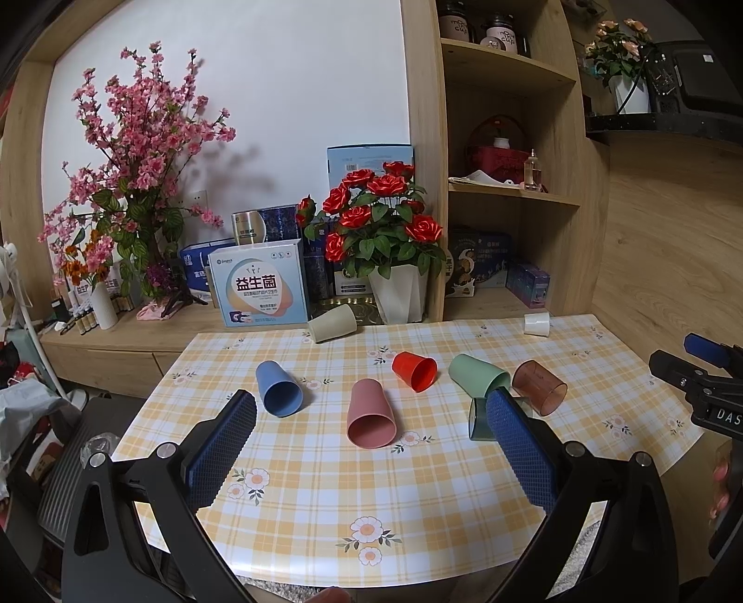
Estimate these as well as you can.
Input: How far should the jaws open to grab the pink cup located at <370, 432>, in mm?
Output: The pink cup located at <370, 432>: about 64 millimetres.
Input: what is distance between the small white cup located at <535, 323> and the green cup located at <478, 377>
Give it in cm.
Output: It comes to 30 centimetres.
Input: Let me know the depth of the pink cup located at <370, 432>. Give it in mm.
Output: 409 millimetres or so.
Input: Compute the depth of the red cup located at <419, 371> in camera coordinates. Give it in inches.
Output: Somewhere near 21 inches.
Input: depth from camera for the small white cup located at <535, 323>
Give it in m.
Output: It's about 0.62 metres away.
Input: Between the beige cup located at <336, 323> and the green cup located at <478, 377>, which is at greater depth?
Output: The beige cup, by depth.
